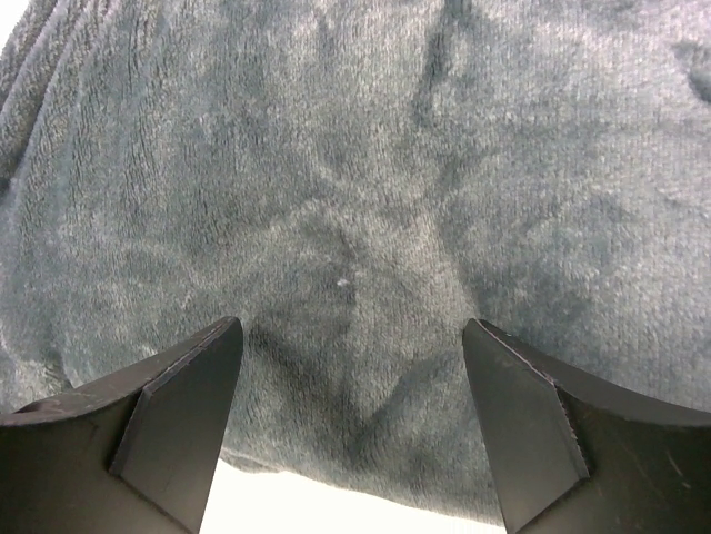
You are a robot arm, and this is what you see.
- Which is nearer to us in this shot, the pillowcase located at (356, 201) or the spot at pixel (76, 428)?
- The spot at pixel (76, 428).
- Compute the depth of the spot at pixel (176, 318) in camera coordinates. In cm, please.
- 17.3 cm.
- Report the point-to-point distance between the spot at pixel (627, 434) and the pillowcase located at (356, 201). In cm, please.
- 10.0 cm.
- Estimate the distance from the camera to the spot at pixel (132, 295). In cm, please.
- 17.8 cm.
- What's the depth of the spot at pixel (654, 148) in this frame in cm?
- 11.2 cm.
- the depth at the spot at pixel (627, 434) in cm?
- 5.8 cm.
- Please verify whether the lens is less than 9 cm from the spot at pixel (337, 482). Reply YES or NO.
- NO.
